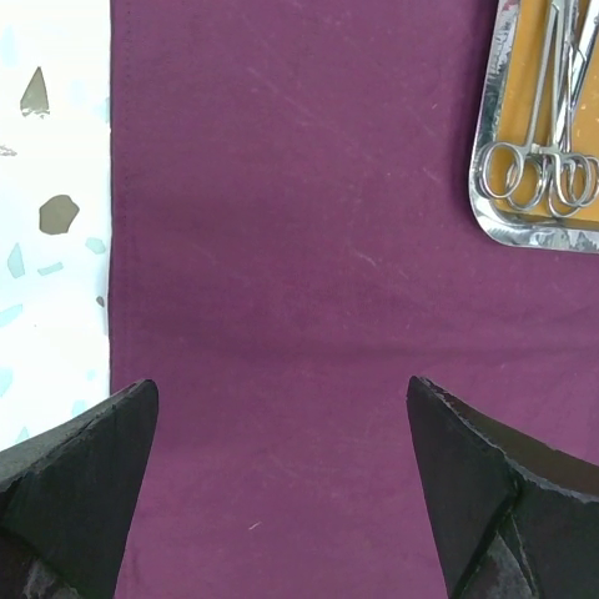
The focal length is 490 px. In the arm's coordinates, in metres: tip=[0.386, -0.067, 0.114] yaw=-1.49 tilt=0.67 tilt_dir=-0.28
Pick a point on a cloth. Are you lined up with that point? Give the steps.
Cloth: pixel (306, 262)
Spot straight below the gripper: (237, 309)
Offset right in the picture ≈ 0.035 m
Offset up in the picture ≈ 0.022 m
Picture right, in the arm's axes = (cos(yaw), sin(yaw)) = (cos(-1.49), sin(-1.49)) = (0.081, -0.997)
Picture up, in the arm's axes = (-sin(yaw), cos(yaw)) = (0.997, 0.081)
Move = offset right × picture right + offset up × picture up = 0.035 × (0.081, -0.997) + 0.022 × (0.997, 0.081) = (0.025, -0.033) m
Target = tip + move = (0.386, -0.067) + (0.025, -0.033) = (0.411, -0.100) m
Length of the move = √(0.025² + (-0.033)²) = 0.041 m
Lined up (within 0.02 m)? 0.041 ≥ 0.02, so no
